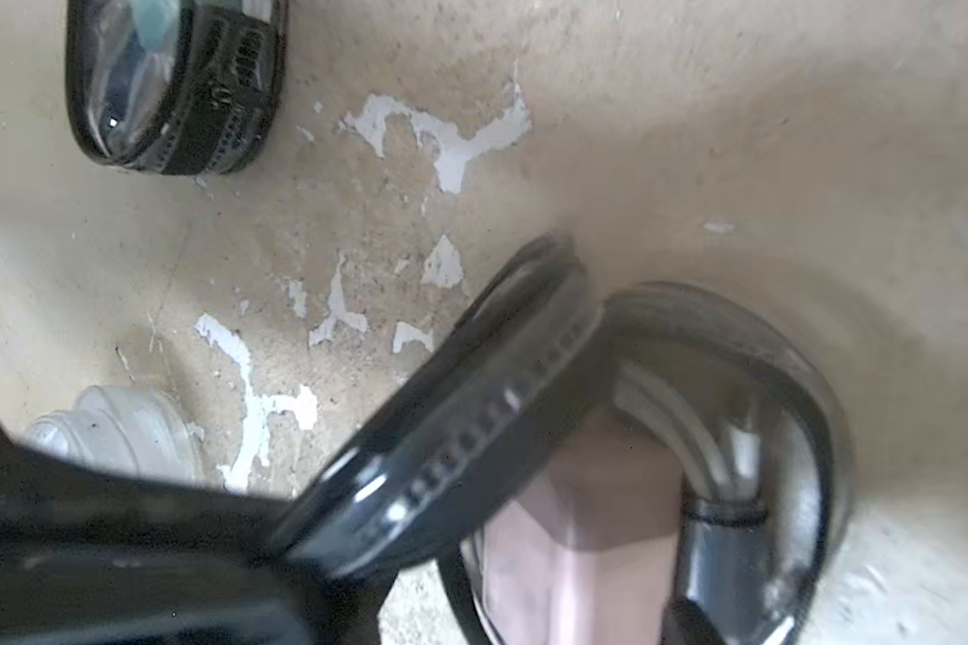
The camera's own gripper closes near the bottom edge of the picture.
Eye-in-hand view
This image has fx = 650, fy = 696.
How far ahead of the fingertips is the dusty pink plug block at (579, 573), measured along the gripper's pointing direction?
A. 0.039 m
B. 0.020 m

B.

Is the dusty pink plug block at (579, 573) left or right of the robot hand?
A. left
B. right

B.

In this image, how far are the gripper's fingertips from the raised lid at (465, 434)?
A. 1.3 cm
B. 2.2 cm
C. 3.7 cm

C.

